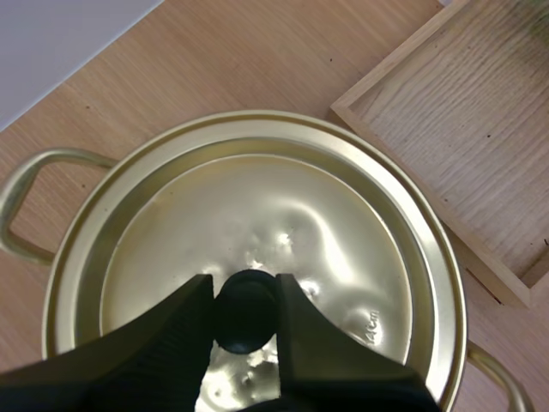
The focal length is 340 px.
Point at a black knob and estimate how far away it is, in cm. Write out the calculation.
Pixel: (244, 313)
Endpoints: (246, 269), (246, 354)
Size in pixels = 354 - 269 = 85 px
True size ≈ 3.0 cm
Distance from the camera = focal length · true size / size in pixels = 340 · 3.0 / 85 = 12.0 cm
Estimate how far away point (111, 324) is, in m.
0.14
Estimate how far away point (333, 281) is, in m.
0.14
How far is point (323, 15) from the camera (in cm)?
23.7
